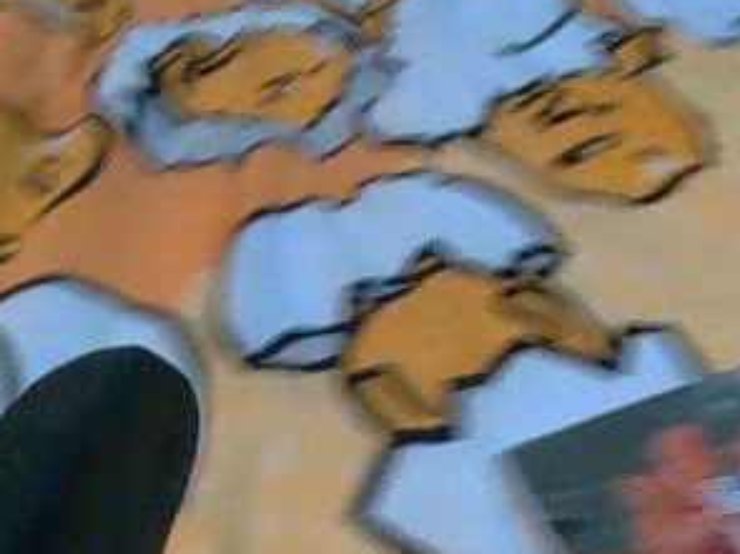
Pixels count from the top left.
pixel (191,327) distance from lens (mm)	390
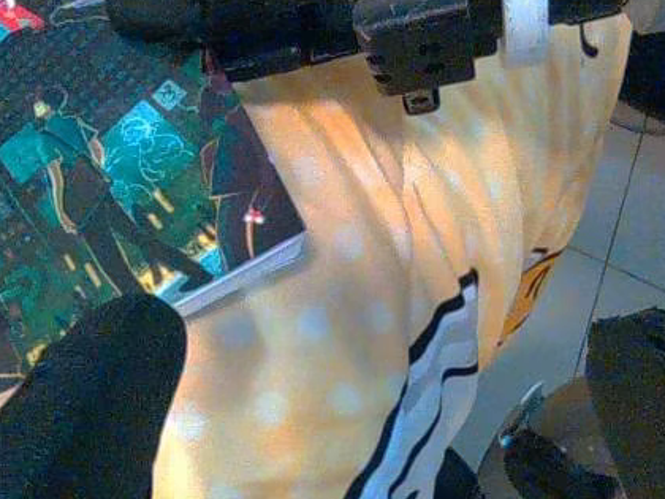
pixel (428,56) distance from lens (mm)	166
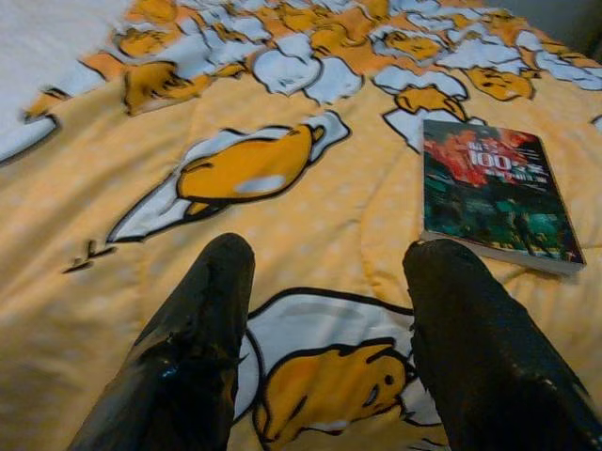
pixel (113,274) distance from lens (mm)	298
